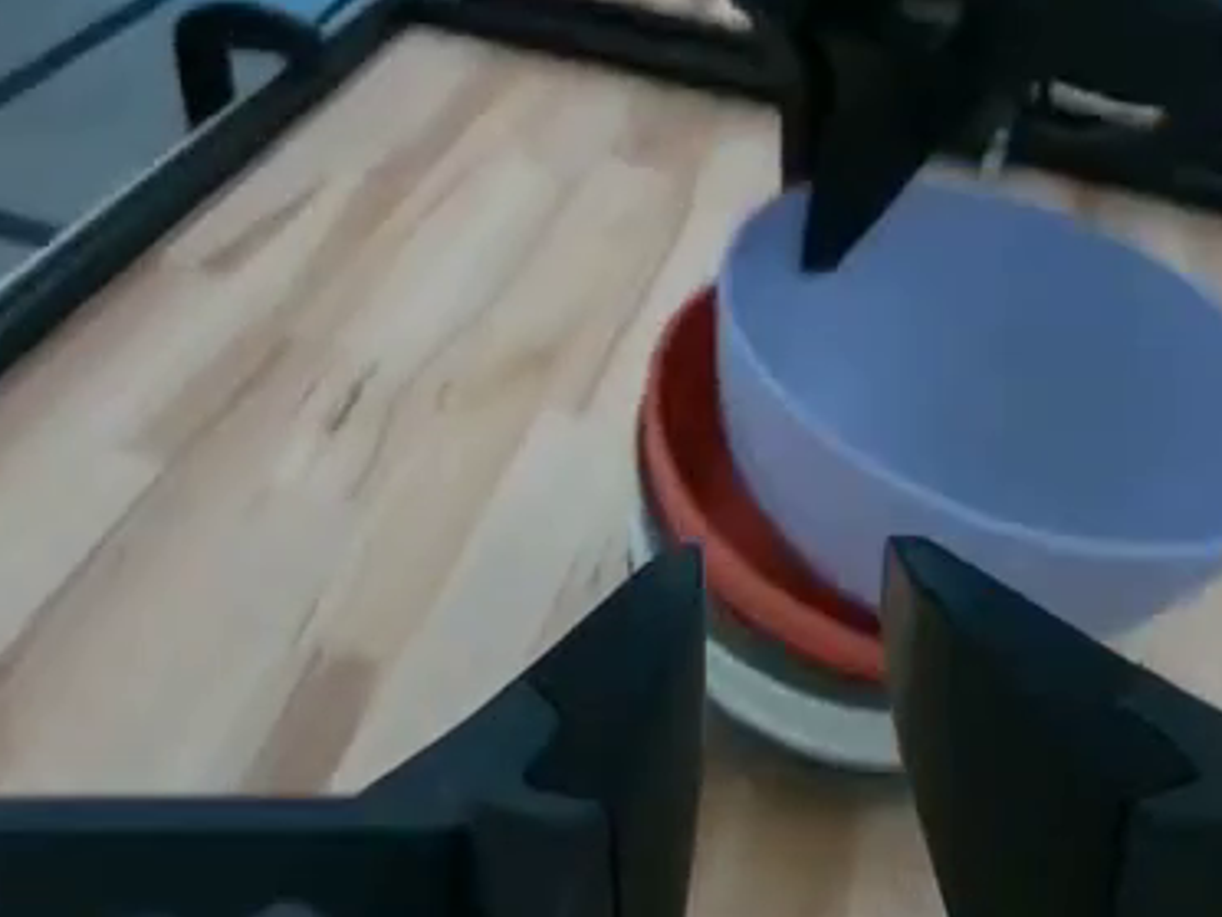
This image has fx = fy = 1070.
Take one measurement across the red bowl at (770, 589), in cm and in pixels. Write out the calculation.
Physical size: about 9.6 cm
Edges: (656, 351), (815, 665)
Apparent size = sqrt((815 - 656)^2 + (665 - 351)^2) = 352 px
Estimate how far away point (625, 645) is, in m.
0.080
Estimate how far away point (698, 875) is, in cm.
34.7
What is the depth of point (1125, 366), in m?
0.299
